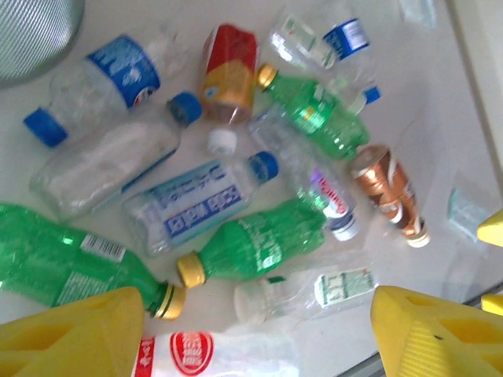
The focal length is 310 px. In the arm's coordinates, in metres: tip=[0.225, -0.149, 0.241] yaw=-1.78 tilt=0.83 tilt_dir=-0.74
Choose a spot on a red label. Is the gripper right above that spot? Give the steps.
Red label: at (206, 354)
Spot straight below the gripper: (150, 279)
Offset right in the picture ≈ 0.048 m
Offset up in the picture ≈ -0.061 m
Picture right, in the arm's axes = (cos(yaw), sin(yaw)) = (cos(-1.78), sin(-1.78)) = (-0.208, -0.978)
Picture up, in the arm's axes = (-sin(yaw), cos(yaw)) = (0.978, -0.208)
Move = offset right × picture right + offset up × picture up = 0.048 × (-0.208, -0.978) + (-0.061) × (0.978, -0.208) = (-0.070, -0.034) m
Goal = tip + move = (0.225, -0.149) + (-0.070, -0.034) = (0.155, -0.183) m
Distance to move = √((-0.070)² + (-0.034)²) = 0.078 m
Lined up (within 0.02 m)? 0.078 ≥ 0.02, so no
